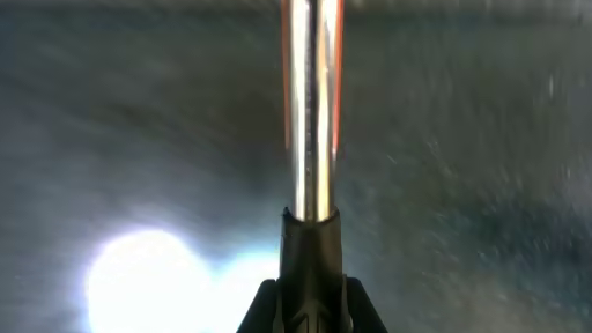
the surface at (528,36) depth from viewpoint = 29 cm
the surface at (23,227) depth from viewpoint = 24 cm
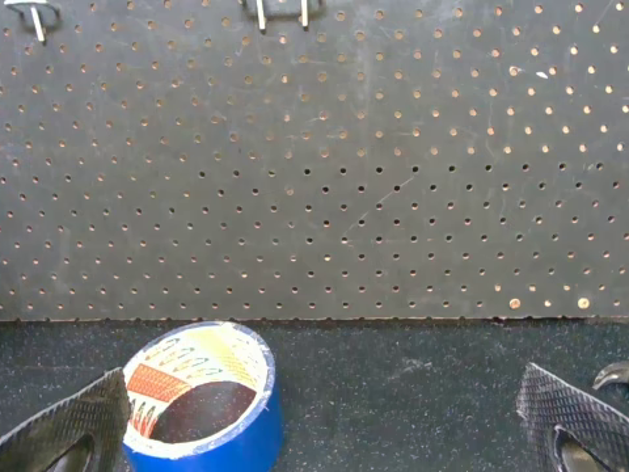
the surface at (93,169) depth from viewpoint = 32 cm
the surface at (527,173) depth from viewpoint = 29 cm
